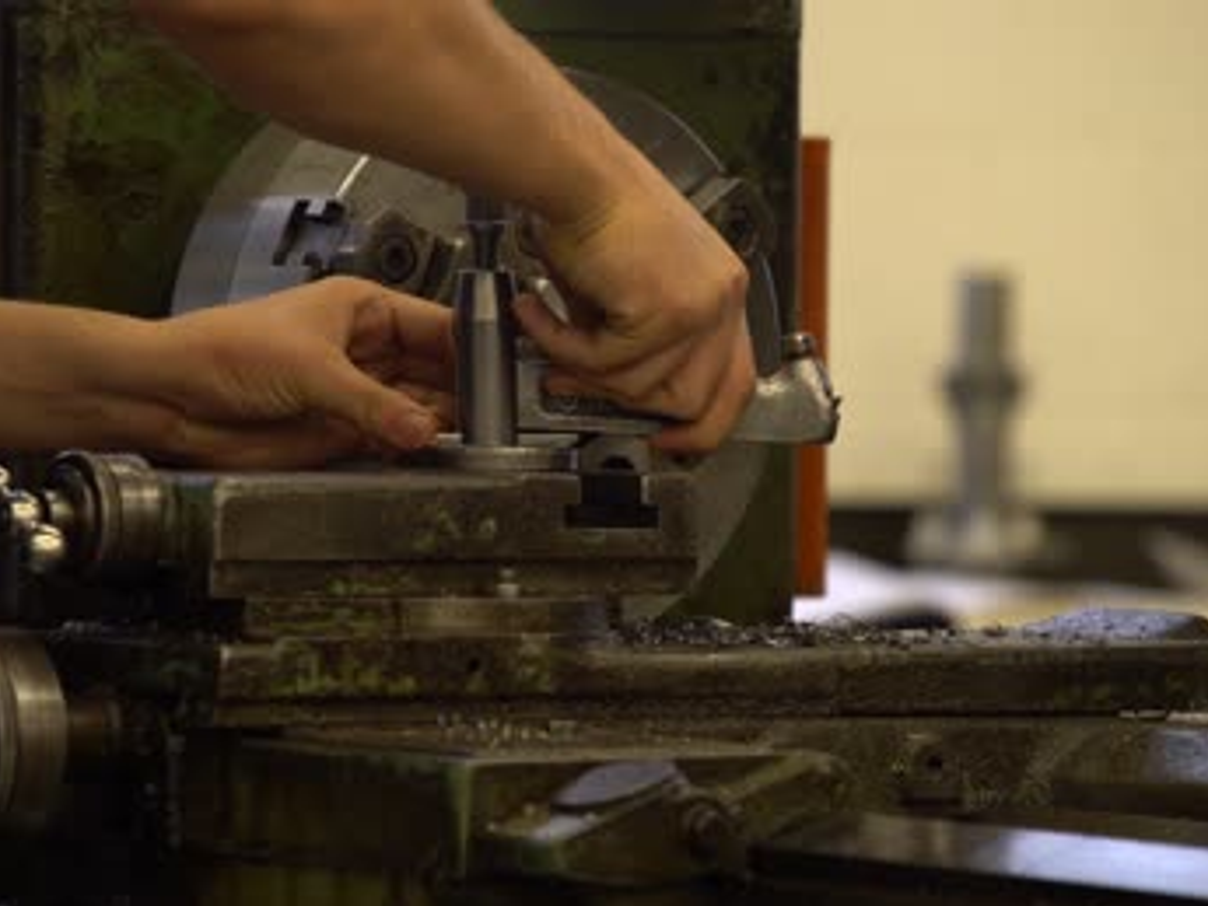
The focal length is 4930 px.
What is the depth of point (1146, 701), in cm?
282.8
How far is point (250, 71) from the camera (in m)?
2.63
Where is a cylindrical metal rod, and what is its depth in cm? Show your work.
Location: (488, 334)
Edge pixels: (484, 201), (491, 446)
Apparent size = √((491 - 484)² + (446 - 201)²) = 245 px
Actual size ≈ 14.0 cm
Depth = focal length · actual size / apparent size = 4930 · 14.0 / 245 = 281.7 cm
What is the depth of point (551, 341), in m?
2.81
